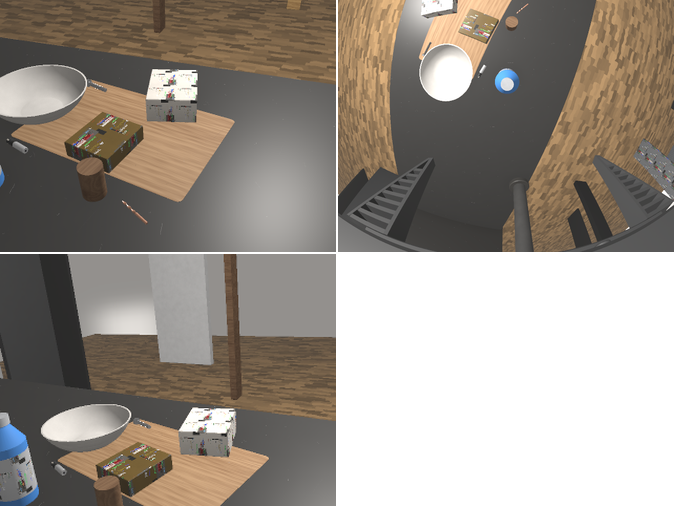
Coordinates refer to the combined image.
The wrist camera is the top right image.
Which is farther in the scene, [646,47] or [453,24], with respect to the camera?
[646,47]

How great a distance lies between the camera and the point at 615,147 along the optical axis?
1.442 metres

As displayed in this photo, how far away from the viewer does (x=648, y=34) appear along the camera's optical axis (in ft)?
2.917

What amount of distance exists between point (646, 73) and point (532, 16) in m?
1.627

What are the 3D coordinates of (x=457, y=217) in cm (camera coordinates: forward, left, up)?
(79.0, 29.8, -56.8)

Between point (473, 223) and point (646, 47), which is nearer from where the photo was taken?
point (473, 223)

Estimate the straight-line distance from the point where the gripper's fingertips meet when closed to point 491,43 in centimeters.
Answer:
43.5

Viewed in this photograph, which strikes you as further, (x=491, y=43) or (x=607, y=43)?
(x=607, y=43)

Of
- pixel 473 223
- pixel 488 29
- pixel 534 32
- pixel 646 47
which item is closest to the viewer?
pixel 488 29

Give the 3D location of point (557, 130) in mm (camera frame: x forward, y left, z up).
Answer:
(1355, -481, -46)

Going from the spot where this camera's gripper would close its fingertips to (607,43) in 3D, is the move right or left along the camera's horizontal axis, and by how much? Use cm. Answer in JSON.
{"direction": "right", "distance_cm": 90.0}

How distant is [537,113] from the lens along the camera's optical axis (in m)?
0.514

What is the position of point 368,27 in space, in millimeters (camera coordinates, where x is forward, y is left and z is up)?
(873, 1447, 1043)

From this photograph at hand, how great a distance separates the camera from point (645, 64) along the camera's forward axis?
1033 mm

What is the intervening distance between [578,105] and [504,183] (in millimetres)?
996

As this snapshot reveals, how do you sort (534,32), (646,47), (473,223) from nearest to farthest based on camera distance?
(534,32) < (473,223) < (646,47)

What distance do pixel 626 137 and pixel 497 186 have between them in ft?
5.405

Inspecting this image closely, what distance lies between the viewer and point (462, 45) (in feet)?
1.379

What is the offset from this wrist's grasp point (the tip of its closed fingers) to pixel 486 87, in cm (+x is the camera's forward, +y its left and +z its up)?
(38.8, 6.9, 14.9)

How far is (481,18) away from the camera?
36.1 cm

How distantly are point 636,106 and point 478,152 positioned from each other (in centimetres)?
170.5

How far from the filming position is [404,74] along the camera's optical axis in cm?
45.0

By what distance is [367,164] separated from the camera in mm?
1615

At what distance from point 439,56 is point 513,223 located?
2373mm

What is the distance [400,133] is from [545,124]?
60.2 cm

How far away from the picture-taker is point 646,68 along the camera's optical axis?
41.34 inches

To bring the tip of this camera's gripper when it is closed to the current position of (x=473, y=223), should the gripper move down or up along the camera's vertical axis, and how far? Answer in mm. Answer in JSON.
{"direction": "down", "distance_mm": 603}
